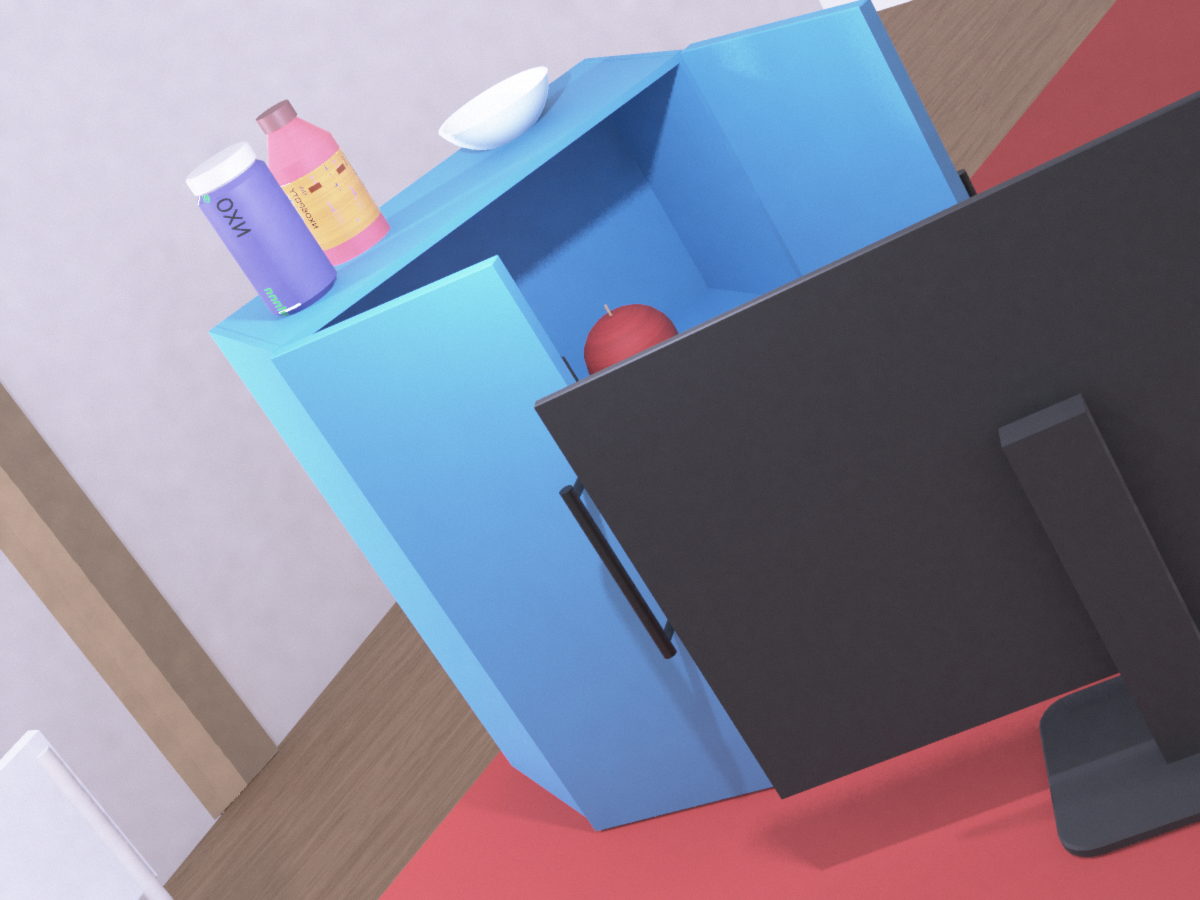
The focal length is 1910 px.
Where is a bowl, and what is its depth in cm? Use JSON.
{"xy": [506, 119], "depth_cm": 154.2}
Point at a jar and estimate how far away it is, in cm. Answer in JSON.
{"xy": [262, 230], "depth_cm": 143.7}
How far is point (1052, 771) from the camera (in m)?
1.339
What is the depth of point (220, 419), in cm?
433.4
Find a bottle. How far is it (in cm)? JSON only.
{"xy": [321, 184], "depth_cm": 149.7}
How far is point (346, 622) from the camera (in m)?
4.521
